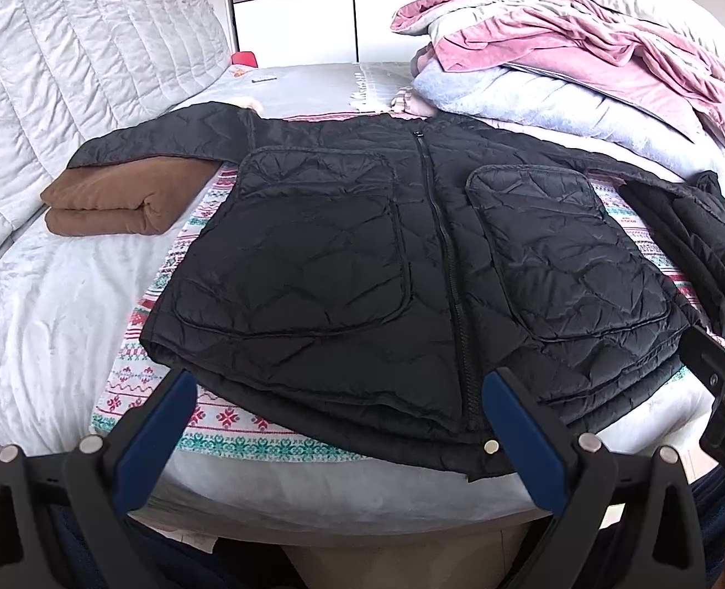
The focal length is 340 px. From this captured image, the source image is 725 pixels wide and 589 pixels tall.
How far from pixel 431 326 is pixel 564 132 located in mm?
626

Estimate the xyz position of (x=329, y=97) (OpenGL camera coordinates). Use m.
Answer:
(-0.093, 0.599, -0.910)

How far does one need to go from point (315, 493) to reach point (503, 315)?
0.209m

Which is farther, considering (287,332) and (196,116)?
(196,116)

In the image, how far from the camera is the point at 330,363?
240 mm

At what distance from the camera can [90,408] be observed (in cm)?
26.0

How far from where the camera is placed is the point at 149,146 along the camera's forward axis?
453 millimetres

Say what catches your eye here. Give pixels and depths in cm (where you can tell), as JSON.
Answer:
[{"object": "patterned blanket", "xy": [219, 419], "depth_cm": 23.9}, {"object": "folded brown cloth", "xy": [113, 199], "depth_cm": 40.3}, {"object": "black quilted jacket", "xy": [406, 271], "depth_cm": 31.0}, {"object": "bed", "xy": [36, 326]}]

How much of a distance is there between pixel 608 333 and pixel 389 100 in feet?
2.816

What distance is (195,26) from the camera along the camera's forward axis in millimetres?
1015

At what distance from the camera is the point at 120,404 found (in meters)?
0.263

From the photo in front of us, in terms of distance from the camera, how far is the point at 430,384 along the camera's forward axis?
0.744 feet

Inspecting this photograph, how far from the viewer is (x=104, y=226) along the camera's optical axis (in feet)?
1.380

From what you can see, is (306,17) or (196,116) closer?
(196,116)

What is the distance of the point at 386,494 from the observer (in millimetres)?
225

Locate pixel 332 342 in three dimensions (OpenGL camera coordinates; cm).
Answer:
(-2.2, -3.6, -25.3)

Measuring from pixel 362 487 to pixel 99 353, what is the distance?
0.324 m

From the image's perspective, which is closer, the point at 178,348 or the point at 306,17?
the point at 178,348
